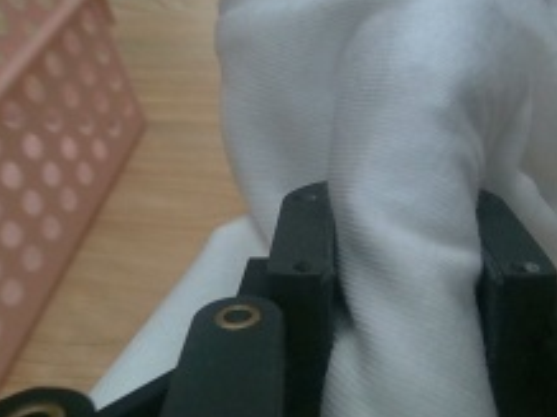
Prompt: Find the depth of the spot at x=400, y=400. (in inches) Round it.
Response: About 3 in from the camera.

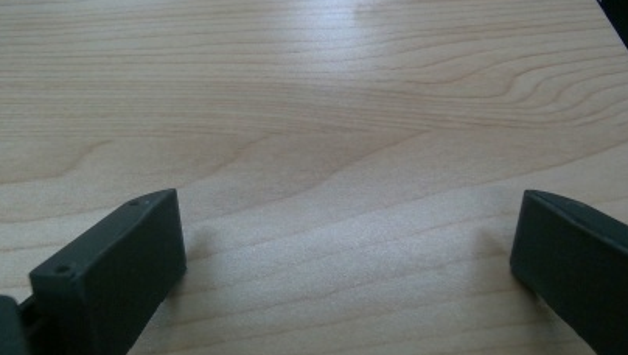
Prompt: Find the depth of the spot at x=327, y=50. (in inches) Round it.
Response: About 5 in from the camera.

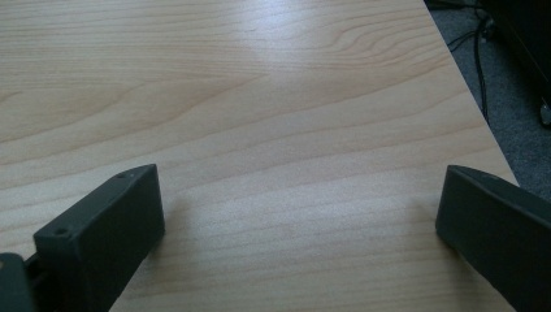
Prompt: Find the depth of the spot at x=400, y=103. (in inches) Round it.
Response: About 5 in from the camera.

